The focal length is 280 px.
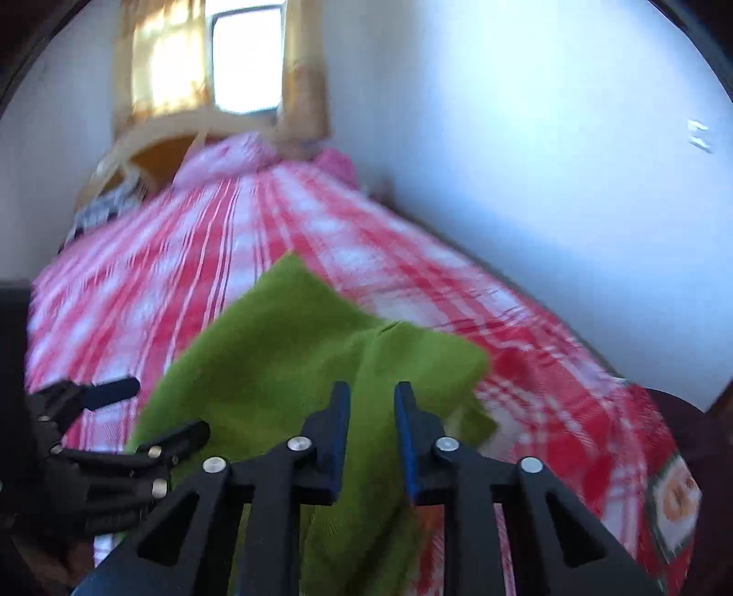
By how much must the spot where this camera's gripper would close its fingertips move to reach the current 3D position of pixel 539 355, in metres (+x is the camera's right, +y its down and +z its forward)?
(0.148, -0.003, 0.083)

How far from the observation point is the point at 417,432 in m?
0.082

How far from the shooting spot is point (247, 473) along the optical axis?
0.065 metres

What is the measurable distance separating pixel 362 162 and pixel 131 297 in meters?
1.832

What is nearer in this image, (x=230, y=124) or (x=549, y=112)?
(x=549, y=112)

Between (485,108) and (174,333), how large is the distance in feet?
4.440

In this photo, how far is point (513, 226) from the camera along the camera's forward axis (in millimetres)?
1031

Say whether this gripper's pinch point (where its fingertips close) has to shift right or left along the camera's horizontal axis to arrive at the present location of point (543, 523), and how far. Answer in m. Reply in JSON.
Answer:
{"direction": "right", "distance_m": 0.038}

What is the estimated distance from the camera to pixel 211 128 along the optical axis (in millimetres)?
1289

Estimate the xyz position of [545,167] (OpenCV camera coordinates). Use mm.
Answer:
(648, -548, 778)

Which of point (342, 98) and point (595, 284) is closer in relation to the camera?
point (595, 284)

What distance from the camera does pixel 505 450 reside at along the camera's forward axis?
0.151m

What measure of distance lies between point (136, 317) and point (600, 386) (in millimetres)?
556

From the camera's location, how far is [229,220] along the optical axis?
0.621 meters

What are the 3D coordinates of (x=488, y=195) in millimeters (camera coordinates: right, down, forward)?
(539, -548, 1109)

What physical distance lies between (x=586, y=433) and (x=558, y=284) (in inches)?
37.33

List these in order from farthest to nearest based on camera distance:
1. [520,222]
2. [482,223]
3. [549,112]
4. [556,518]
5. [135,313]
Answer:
[482,223] → [520,222] → [549,112] → [135,313] → [556,518]

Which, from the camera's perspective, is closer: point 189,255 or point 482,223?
point 189,255

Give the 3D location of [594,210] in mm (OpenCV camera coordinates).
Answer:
(738, -347, 651)

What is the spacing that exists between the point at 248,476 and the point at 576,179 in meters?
1.083

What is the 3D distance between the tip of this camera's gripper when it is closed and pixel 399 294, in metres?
0.184

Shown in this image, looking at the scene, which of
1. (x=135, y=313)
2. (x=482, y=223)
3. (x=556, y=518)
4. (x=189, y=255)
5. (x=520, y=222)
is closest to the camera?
(x=556, y=518)

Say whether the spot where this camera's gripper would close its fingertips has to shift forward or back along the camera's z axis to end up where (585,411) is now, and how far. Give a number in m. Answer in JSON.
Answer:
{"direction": "forward", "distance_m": 0.031}

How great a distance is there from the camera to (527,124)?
76.1 centimetres

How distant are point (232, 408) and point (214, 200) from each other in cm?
100.9

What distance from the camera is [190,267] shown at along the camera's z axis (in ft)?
1.386

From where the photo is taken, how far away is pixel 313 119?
1.455 m
